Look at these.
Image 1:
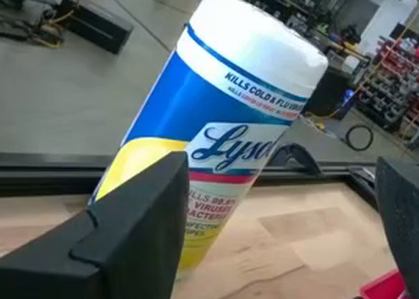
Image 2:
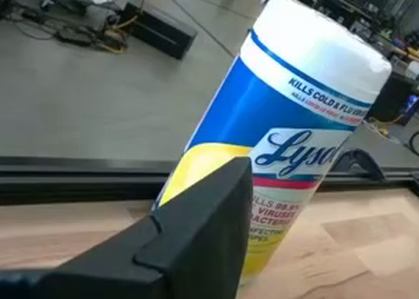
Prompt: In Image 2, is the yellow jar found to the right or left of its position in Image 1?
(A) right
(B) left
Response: (A) right

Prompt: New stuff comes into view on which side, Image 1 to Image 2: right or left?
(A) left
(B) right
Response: (A) left

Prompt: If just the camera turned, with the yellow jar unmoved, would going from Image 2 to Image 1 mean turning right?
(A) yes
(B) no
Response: (A) yes

